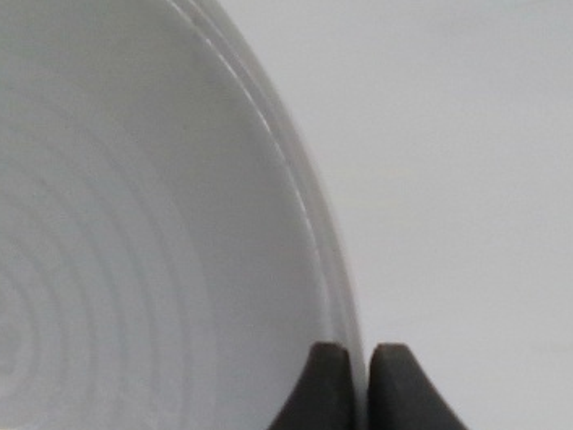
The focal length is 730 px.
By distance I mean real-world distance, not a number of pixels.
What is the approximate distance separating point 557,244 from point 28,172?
0.667 feet

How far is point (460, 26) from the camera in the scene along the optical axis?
29.8 centimetres

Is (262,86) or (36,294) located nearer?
(36,294)

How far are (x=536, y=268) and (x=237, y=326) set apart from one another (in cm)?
17.1

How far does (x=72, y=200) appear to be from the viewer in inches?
5.90

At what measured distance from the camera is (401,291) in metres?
0.302

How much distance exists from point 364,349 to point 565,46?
14.6 centimetres

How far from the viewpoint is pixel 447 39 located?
0.984 ft

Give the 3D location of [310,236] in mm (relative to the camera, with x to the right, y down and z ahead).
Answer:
(11, 9, 318)

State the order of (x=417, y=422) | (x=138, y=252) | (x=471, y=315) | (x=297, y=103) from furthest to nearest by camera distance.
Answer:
(x=297, y=103) → (x=471, y=315) → (x=138, y=252) → (x=417, y=422)

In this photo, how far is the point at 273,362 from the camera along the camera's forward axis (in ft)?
0.485

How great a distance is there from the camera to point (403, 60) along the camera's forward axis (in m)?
0.307

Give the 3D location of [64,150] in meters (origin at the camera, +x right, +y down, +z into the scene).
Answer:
(-0.044, -0.013, 0.149)

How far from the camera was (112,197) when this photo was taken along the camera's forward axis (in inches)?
5.85

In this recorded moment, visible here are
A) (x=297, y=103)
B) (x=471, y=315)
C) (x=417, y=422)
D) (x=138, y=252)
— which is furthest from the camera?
(x=297, y=103)

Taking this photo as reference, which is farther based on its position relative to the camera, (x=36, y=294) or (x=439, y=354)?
(x=439, y=354)

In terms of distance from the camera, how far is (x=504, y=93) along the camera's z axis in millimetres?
290

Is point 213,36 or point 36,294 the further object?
point 213,36

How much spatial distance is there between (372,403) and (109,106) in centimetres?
8.1

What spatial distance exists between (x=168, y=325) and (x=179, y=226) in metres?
0.020

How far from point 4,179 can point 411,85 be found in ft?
0.638

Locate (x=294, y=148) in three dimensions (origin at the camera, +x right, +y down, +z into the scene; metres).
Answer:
(0.004, -0.029, 0.322)

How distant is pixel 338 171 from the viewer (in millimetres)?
317
